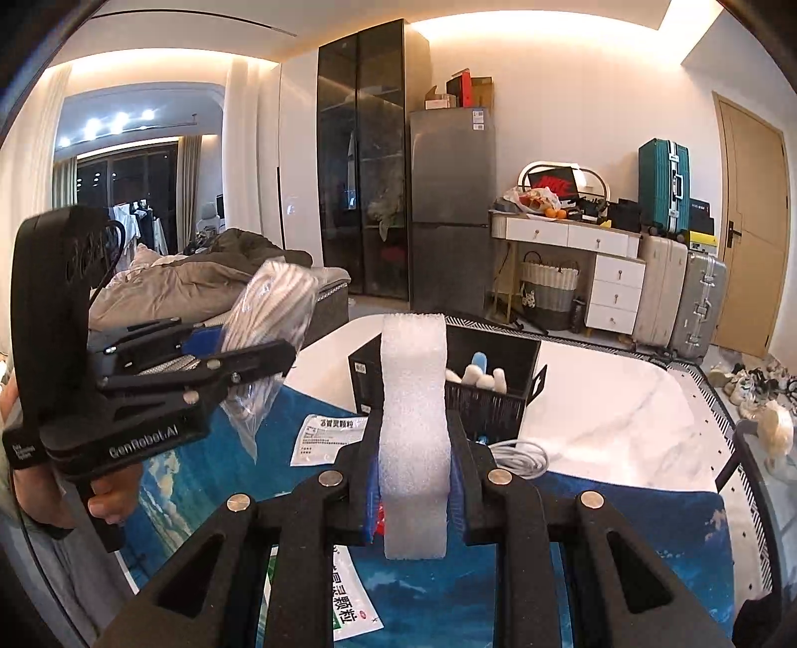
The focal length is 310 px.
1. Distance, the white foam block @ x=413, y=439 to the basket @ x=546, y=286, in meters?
1.911
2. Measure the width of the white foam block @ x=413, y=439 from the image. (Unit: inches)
0.9
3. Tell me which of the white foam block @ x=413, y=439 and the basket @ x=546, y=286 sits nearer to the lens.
white foam block
